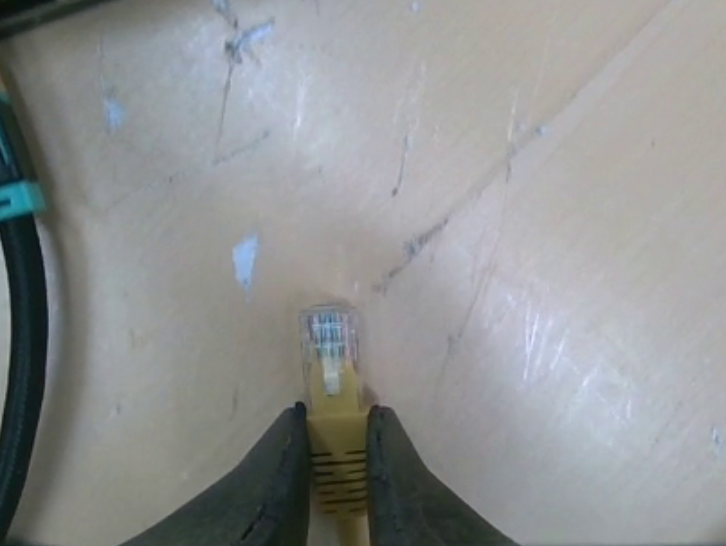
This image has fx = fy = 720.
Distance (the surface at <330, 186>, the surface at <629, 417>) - 81 millimetres
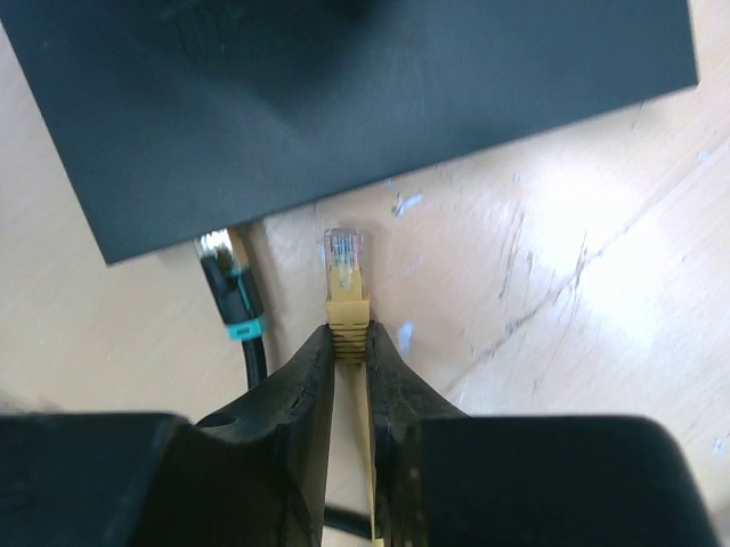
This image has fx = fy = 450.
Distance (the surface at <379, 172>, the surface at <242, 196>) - 37 millimetres
